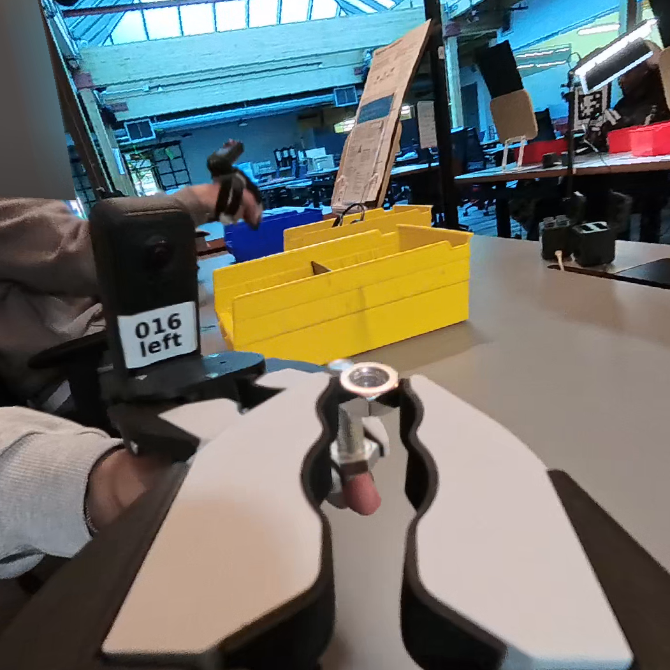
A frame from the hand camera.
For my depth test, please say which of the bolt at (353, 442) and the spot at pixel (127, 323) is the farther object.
the spot at pixel (127, 323)
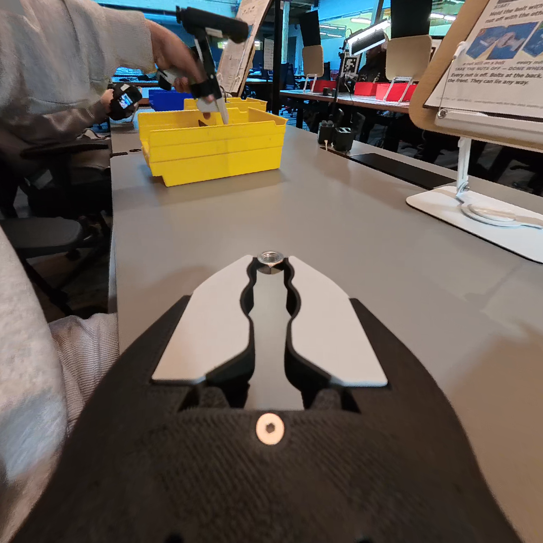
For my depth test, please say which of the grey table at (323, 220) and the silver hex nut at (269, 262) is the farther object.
the grey table
